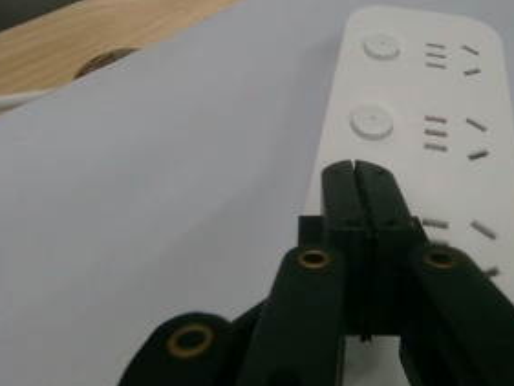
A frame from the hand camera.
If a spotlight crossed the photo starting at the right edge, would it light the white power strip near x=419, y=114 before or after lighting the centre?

before

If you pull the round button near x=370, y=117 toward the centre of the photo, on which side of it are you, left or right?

left

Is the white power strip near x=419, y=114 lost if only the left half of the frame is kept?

yes

